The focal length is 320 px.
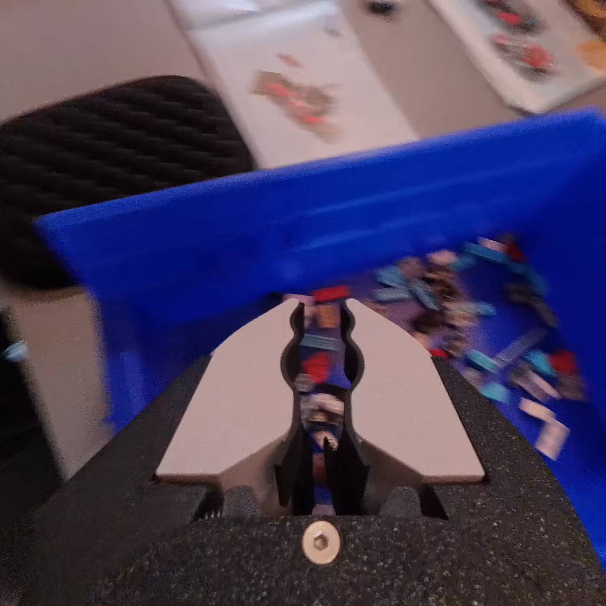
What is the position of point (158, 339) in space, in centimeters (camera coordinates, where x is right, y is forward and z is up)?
(-8.4, 19.3, -2.3)

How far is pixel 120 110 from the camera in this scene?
0.24 metres

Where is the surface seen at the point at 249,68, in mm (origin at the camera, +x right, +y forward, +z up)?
(-42, 283, 193)

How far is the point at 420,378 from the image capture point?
0.274 feet

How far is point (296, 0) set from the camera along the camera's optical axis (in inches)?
12.17

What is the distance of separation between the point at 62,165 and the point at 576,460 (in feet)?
1.27

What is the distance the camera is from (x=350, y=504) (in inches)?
6.54

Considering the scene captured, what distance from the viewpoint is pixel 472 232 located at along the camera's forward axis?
0.23 m

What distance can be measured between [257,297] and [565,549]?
0.19m

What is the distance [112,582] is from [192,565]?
0.035 ft

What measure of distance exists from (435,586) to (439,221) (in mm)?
194

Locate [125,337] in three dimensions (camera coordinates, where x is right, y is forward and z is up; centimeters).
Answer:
(-8.7, 16.4, -1.8)

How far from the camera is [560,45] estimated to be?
303 mm

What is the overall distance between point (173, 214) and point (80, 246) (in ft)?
0.13

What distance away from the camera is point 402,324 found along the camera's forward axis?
0.708 feet

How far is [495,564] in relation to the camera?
0.141 feet

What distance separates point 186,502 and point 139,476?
1.2 cm

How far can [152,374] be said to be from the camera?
6.64 inches
